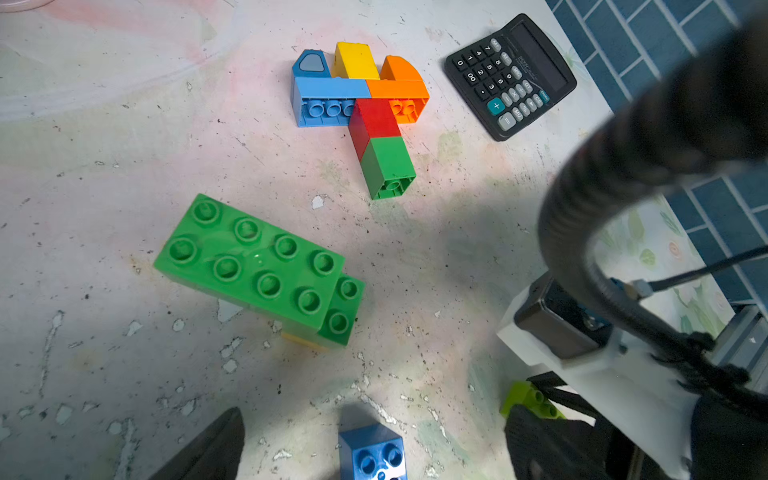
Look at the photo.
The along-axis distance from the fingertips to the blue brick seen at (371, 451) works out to 1 in.
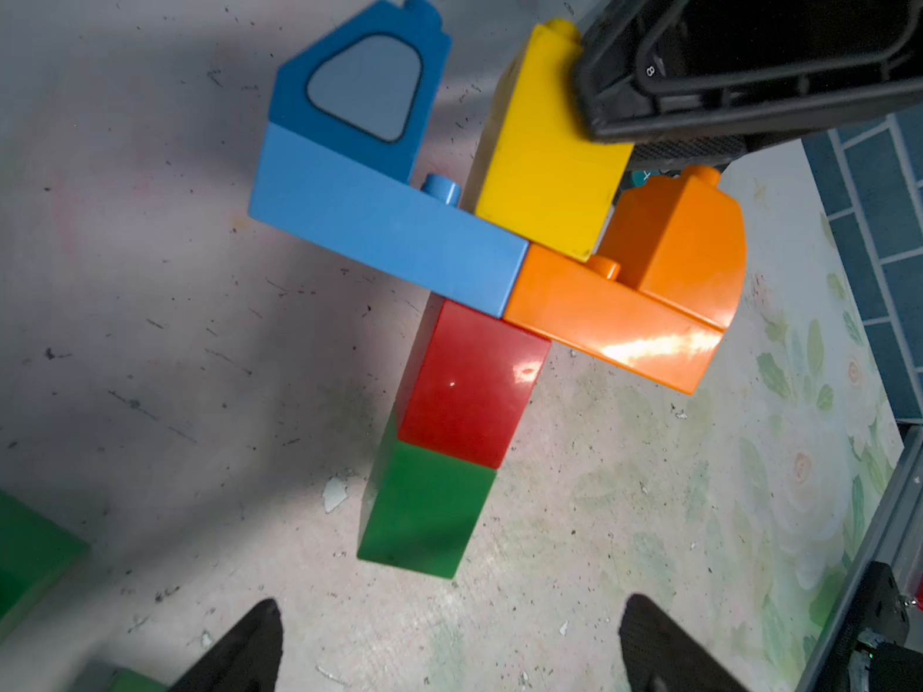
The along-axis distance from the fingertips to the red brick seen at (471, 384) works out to 1 in.
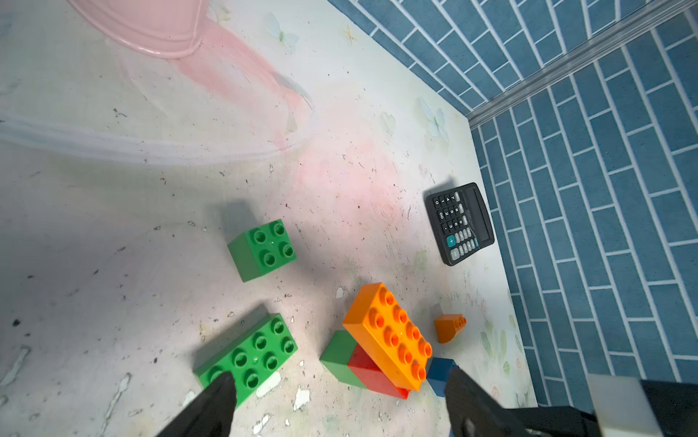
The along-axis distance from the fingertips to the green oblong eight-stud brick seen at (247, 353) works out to 2 in.
